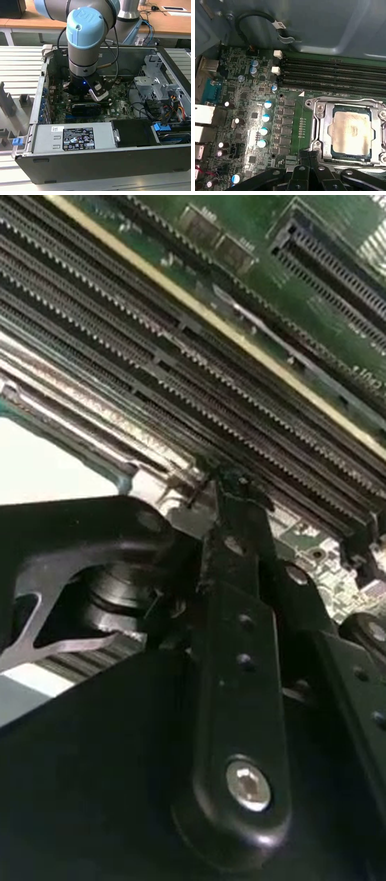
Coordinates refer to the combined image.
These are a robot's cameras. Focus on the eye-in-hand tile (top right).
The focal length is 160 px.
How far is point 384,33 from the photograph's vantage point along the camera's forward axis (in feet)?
0.48

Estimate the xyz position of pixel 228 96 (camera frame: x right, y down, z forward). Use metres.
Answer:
(-0.071, 0.002, 0.183)

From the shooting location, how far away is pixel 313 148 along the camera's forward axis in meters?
0.16

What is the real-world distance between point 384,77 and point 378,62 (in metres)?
0.02

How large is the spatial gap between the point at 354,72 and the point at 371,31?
5.0 cm

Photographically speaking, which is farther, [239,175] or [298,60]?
[298,60]

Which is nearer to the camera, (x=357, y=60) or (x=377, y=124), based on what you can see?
(x=377, y=124)

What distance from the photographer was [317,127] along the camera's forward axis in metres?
0.17

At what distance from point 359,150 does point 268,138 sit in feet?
0.31

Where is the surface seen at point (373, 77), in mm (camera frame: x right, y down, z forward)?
(98, -21, 181)

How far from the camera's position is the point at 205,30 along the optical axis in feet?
0.43

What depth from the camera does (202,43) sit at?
137 mm

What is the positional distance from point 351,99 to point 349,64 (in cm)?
4.2

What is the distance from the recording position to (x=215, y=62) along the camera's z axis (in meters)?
0.17

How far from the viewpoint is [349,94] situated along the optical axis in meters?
0.18

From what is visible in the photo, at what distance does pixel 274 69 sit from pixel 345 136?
10.2 centimetres

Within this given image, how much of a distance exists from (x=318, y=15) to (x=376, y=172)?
0.537 feet

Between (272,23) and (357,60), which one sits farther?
(357,60)

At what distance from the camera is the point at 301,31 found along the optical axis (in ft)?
0.54

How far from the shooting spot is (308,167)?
0.12m

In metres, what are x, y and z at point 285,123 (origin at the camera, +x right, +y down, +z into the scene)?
(-0.005, 0.030, 0.167)
